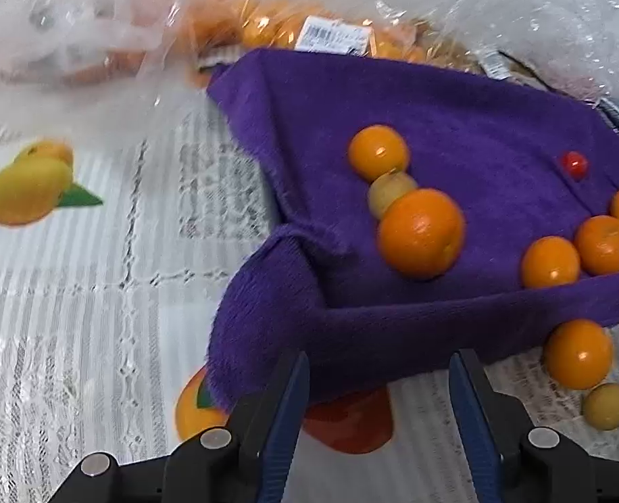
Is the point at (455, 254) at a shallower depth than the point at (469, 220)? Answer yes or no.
Yes
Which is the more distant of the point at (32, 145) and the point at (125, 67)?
The point at (125, 67)
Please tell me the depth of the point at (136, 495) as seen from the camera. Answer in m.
0.068 m
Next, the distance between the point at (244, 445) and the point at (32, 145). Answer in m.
0.230 m
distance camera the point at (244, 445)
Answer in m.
0.077 m
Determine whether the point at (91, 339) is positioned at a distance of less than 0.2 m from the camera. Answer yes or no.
Yes
